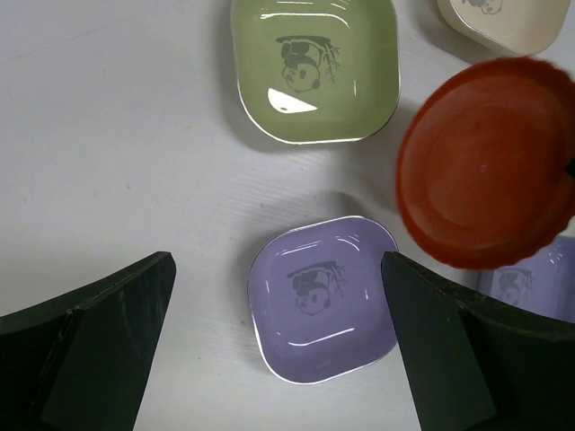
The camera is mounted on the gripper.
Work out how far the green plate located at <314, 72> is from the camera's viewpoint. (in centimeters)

31.6

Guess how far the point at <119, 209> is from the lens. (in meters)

0.286

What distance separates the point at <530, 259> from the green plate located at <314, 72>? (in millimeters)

327

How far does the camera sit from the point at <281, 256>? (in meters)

0.326

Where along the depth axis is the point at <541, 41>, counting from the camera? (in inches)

13.8

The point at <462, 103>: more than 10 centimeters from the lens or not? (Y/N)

Y.

